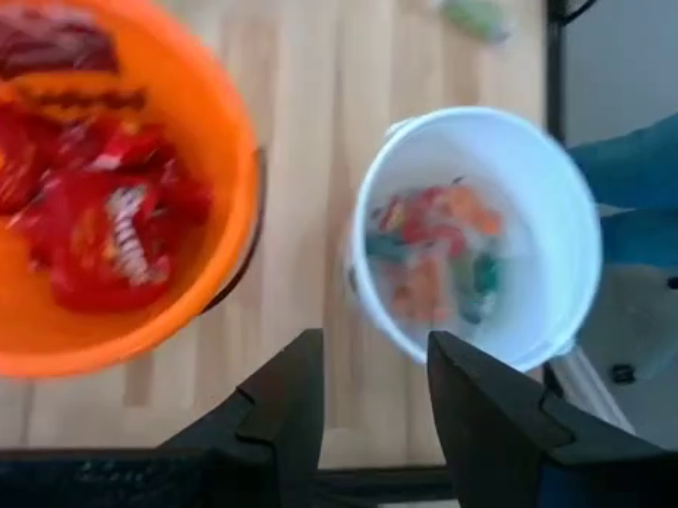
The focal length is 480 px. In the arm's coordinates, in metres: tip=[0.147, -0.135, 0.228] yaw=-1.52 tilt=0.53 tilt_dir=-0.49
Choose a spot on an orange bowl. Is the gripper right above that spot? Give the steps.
Orange bowl: at (37, 191)
Where the gripper would land: (255, 326)
Error right in the image ≈ -0.125 m
Error up in the image ≈ 0.074 m
Image right, in the arm's axes = (cos(yaw), sin(yaw)) = (cos(-1.52), sin(-1.52)) = (0.051, -0.999)
Image up, in the arm's axes = (-sin(yaw), cos(yaw)) = (0.999, 0.051)
Move = error right × image right + error up × image up = -0.125 × (0.051, -0.999) + 0.074 × (0.999, 0.051) = (0.068, 0.129) m
Target = tip + move = (0.147, -0.135) + (0.068, 0.129) = (0.215, -0.006) m
Length of the move = √(0.068² + 0.129²) = 0.146 m
Lined up (within 0.02 m)? 0.146 ≥ 0.02, so no
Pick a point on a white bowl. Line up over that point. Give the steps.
White bowl: at (470, 233)
Where the gripper would land: (255, 326)
Error right in the image ≈ 0.131 m
Error up in the image ≈ 0.060 m
Image right, in the arm's axes = (cos(yaw), sin(yaw)) = (cos(-1.52), sin(-1.52)) = (0.051, -0.999)
Image up, in the arm's axes = (-sin(yaw), cos(yaw)) = (0.999, 0.051)
Move = error right × image right + error up × image up = 0.131 × (0.051, -0.999) + 0.060 × (0.999, 0.051) = (0.067, -0.128) m
Target = tip + move = (0.147, -0.135) + (0.067, -0.128) = (0.214, -0.263) m
Length of the move = √(0.067² + (-0.128)²) = 0.144 m
Lined up before moving (within 0.02 m)? 0.144 ≥ 0.02, so no
